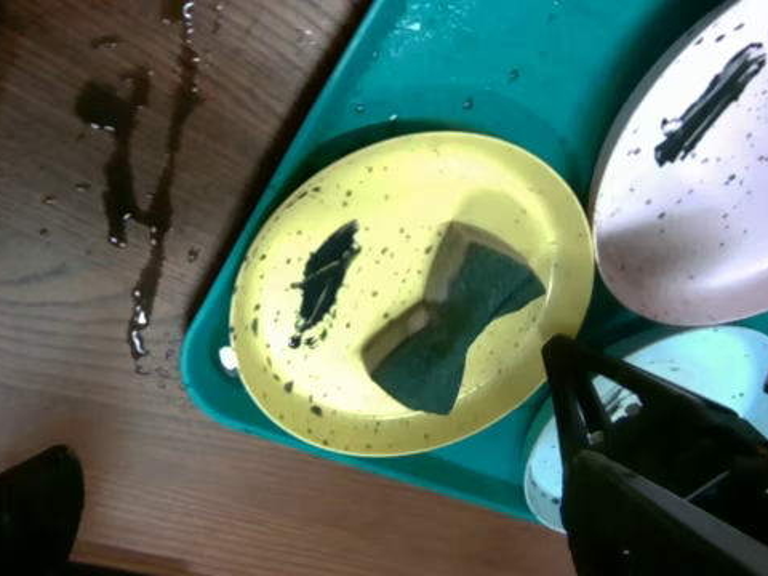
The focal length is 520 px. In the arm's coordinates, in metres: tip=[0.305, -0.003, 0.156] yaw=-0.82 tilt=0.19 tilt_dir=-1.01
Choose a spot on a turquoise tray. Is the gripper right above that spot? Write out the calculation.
Turquoise tray: at (516, 71)
Where the gripper would land: (258, 208)
Offset right in the image ≈ 0.116 m
Offset up in the image ≈ 0.054 m
Image right, in the arm's axes = (cos(yaw), sin(yaw)) = (cos(-0.82), sin(-0.82)) = (0.682, -0.731)
Image up, in the arm's axes = (-sin(yaw), cos(yaw)) = (0.731, 0.682)
Move = offset right × image right + offset up × image up = 0.116 × (0.682, -0.731) + 0.054 × (0.731, 0.682) = (0.119, -0.048) m
Goal = tip + move = (0.305, -0.003) + (0.119, -0.048) = (0.424, -0.051) m
Distance to move = √(0.119² + (-0.048)²) = 0.128 m
Lined up (within 0.02 m)? 0.128 ≥ 0.02, so no
